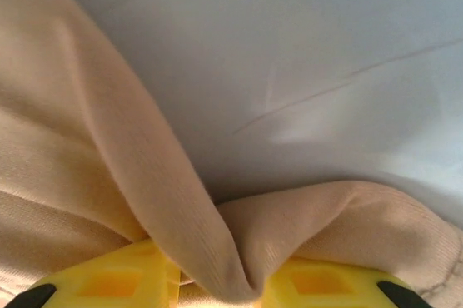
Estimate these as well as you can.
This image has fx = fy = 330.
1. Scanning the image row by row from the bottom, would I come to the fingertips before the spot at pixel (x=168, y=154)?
yes
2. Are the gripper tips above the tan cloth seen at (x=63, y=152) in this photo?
no
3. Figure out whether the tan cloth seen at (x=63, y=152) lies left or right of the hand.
left
